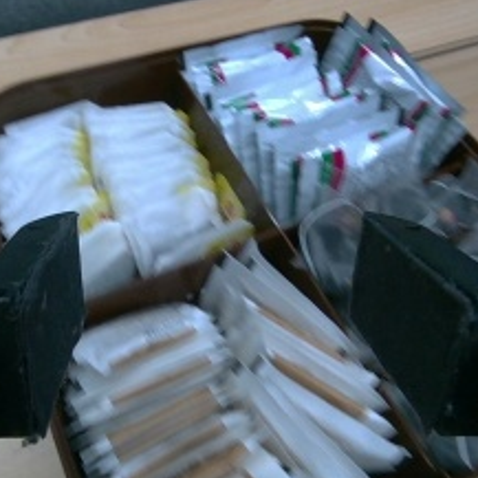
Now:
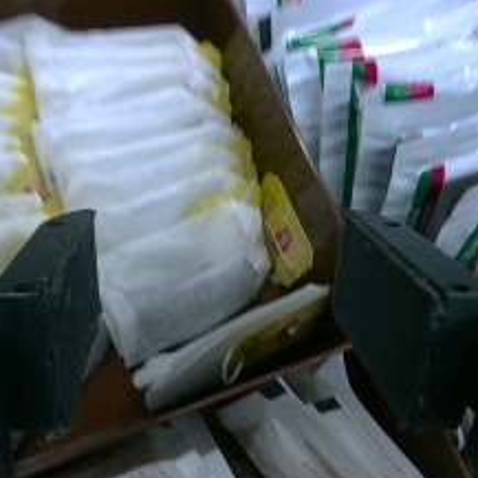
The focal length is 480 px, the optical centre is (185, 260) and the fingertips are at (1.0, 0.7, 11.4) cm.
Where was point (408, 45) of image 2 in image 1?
[285, 104]
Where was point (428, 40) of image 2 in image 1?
[294, 101]
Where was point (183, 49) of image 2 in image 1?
[166, 113]
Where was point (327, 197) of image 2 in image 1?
[251, 184]
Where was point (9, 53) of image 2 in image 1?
[74, 120]
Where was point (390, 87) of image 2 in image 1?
[271, 120]
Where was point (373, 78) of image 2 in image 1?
[263, 117]
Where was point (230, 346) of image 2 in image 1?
[200, 250]
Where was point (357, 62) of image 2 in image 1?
[256, 112]
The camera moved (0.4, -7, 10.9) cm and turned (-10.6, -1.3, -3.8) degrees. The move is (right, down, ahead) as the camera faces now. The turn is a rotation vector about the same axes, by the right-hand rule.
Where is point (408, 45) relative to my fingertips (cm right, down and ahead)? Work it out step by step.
In image 1: (285, 104)
Lens distortion: small
Corrected for the turn = (285, 104) rotated by (10.6, 1.3, 3.8) degrees = (319, 5)
Disparity in x = 319 - 408 = -89 px
Pixels from centre = 319 - 185 = 134 px
Depth = (focal length * move right - pixels from centre * move ahead) / disparity = (480 * 0.4 - 134 * 10.9) / (-89) = (192 - 1460.6) / (-89) = -1268.6 / (-89) = 14.3 cm
Right of the camera = (x - centre x) * depth / focal length = (408 - 185) * 14.3 / 480 = 6.6 cm
Down from the camera = (y - centre y) * depth / focal length = (45 - 260) * 14.3 / 480 = -6.4 cm
Offset = (right, down, depth) - fingertips = (6.6, -6.4, 14.3) - (1.0, 0.7, 11.4) = (5.6, -7.1, 2.9) cm
Between the fingers? no
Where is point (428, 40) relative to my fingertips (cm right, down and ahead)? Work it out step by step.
In image 1: (294, 101)
Lens distortion: small
Corrected for the turn = (294, 101) rotated by (10.6, 1.3, 3.8) degrees = (330, 2)
Disparity in x = 330 - 428 = -98 px
Pixels from centre = 330 - 185 = 145 px
Depth = (focal length * move right - pixels from centre * move ahead) / disparity = (480 * 0.4 - 145 * 10.9) / (-98) = (192 - 1580.5) / (-98) = -1388.5 / (-98) = 14.2 cm
Right of the camera = (x - centre x) * depth / focal length = (428 - 185) * 14.2 / 480 = 7.2 cm
Down from the camera = (y - centre y) * depth / focal length = (40 - 260) * 14.2 / 480 = -6.5 cm
Offset = (right, down, depth) - fingertips = (7.2, -6.5, 14.2) - (1.0, 0.7, 11.4) = (6.2, -7.2, 2.8) cm
Between the fingers? no
